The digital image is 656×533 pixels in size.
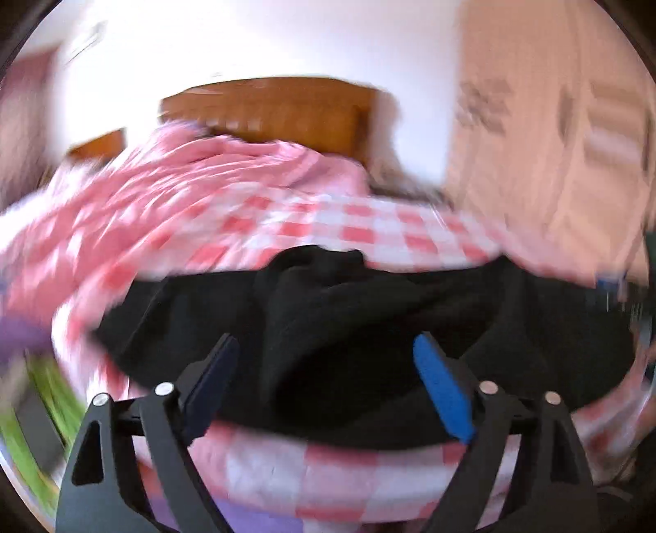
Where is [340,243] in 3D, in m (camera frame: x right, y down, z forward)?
(0.022, -0.044, 0.412)

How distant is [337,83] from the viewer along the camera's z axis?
54.79 inches

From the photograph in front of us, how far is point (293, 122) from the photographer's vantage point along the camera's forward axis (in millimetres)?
1497

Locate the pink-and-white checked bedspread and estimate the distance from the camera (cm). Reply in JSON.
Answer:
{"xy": [349, 230], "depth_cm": 45.1}

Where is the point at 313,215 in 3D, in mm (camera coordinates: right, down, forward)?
(-27, -109, 496)

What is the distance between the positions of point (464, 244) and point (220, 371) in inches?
19.19

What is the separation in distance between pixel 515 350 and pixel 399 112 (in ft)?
5.926

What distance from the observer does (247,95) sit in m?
1.447

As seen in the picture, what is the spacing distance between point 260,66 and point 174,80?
838 mm

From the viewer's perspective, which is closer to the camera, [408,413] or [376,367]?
[408,413]

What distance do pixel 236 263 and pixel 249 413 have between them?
0.743ft

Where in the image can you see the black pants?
[369,328]

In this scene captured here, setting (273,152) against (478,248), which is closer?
(478,248)

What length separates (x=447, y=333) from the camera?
260mm

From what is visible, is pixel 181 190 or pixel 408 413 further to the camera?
pixel 181 190

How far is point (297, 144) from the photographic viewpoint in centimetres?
140.2

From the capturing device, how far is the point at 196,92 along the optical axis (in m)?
1.454

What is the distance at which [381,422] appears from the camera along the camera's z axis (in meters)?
0.172

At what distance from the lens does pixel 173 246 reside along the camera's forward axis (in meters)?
0.353
